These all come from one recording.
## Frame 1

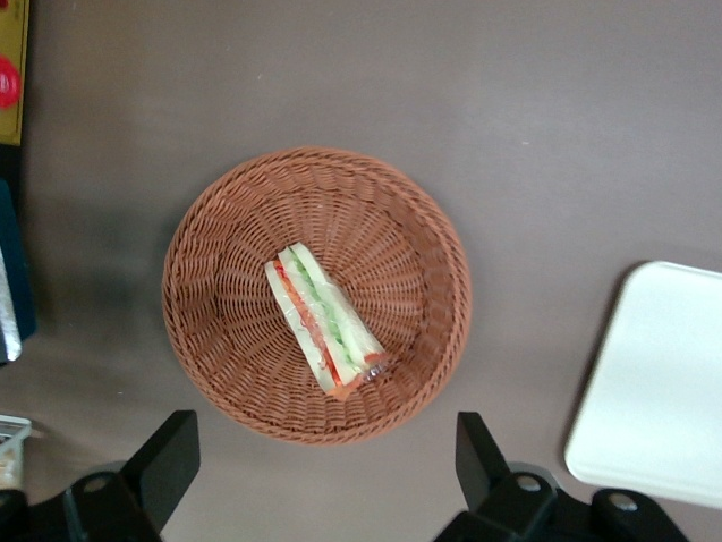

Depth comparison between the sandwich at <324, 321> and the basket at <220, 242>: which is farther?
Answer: the basket
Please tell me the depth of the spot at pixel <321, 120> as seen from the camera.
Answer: 43.3 centimeters
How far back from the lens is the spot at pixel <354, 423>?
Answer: 45.2 centimeters
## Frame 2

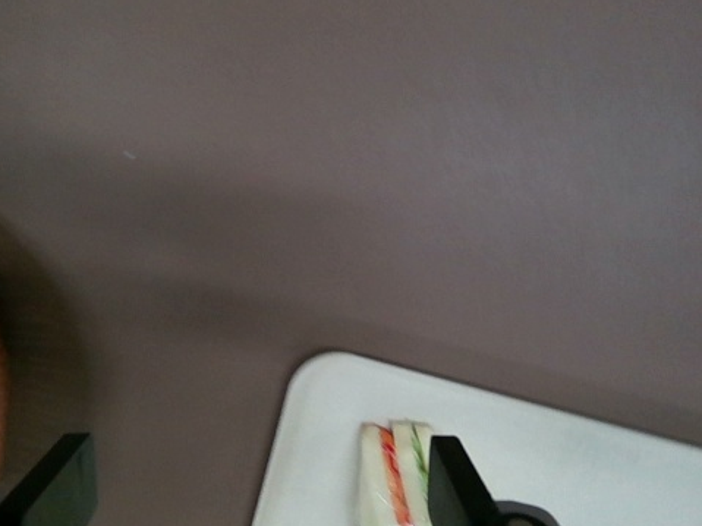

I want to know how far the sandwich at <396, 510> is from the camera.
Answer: 38.4 centimeters
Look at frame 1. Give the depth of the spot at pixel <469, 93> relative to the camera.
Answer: 42.5 centimeters
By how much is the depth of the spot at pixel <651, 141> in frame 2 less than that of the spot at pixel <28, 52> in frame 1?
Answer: 7.0 centimeters
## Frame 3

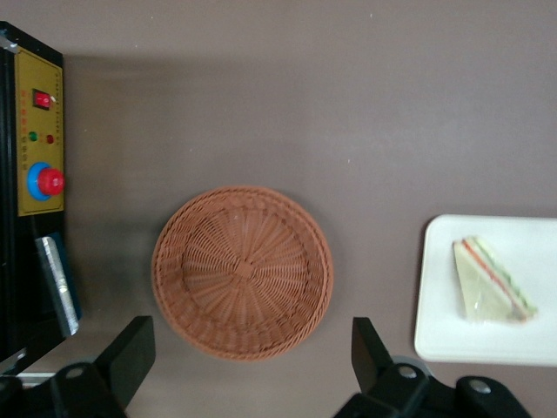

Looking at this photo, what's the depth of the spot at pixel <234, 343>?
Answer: 57.8 centimeters
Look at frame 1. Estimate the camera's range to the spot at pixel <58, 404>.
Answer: 50.0 centimeters
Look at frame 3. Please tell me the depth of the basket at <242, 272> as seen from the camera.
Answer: 58.0 centimeters
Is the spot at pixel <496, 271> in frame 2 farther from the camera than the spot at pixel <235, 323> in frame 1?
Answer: no
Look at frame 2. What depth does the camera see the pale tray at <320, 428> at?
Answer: 38.0 centimeters
